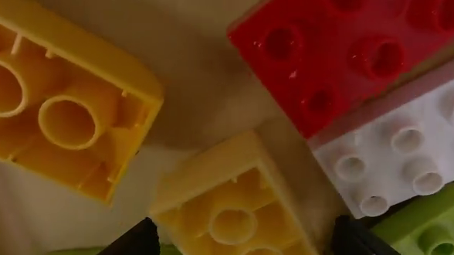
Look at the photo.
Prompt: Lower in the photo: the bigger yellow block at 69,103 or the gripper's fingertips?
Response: the gripper's fingertips

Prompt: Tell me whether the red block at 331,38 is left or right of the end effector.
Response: right

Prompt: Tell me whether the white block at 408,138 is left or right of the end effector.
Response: right

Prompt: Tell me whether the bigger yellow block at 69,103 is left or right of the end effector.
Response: left

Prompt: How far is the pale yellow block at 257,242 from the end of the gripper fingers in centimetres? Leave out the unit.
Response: 0.8

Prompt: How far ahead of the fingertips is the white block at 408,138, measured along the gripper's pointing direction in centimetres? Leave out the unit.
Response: 0.5

